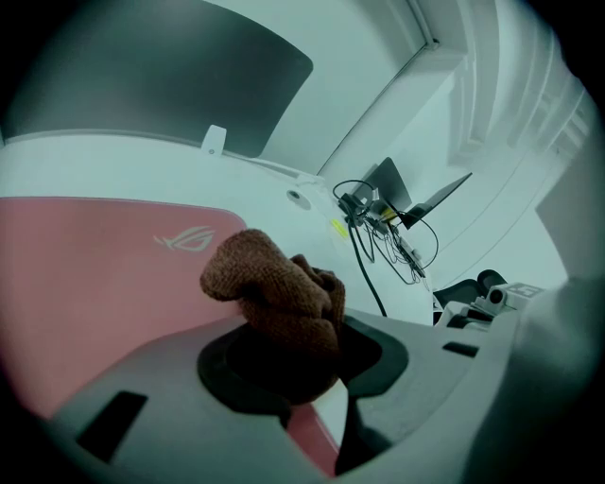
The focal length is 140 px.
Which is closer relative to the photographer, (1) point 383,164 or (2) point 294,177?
(2) point 294,177

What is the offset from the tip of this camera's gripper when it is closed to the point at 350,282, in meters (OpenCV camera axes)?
(0.072, 0.015, 0.118)

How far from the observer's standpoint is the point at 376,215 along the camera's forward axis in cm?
83.2

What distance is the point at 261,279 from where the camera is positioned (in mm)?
65

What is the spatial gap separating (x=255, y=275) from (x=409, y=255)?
0.848m

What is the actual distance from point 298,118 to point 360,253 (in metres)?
0.543

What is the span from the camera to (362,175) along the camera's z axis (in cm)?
56.9

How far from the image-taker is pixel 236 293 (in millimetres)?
64

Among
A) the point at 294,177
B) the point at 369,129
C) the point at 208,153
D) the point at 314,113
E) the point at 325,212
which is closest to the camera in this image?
the point at 208,153

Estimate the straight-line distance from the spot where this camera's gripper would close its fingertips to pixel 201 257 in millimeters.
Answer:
107

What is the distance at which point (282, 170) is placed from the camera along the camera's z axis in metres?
0.354

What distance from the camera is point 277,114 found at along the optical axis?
225mm

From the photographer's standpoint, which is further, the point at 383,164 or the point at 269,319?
the point at 383,164

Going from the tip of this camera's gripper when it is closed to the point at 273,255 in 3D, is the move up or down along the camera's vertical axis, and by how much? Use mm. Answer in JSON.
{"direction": "up", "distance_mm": 46}

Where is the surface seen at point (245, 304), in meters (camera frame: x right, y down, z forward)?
(-0.030, 0.034, 0.069)

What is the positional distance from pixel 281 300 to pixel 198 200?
0.166 m

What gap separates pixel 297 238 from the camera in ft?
0.726

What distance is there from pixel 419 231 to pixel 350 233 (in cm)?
137.8

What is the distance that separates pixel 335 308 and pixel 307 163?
701mm

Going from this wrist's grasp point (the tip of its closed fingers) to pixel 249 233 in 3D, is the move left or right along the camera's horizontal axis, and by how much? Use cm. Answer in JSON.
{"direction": "left", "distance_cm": 3.7}

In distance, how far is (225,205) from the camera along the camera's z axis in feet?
0.574

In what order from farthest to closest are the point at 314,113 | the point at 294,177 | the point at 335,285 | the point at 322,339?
the point at 314,113 > the point at 294,177 > the point at 335,285 > the point at 322,339

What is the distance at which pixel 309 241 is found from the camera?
23.6cm

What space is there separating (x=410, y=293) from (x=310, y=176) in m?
0.472

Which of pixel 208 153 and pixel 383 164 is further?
pixel 383 164

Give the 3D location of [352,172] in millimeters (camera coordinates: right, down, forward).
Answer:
(229, -317, 600)

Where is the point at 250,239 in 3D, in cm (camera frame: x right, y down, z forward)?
(-2.7, -0.1, 7.3)
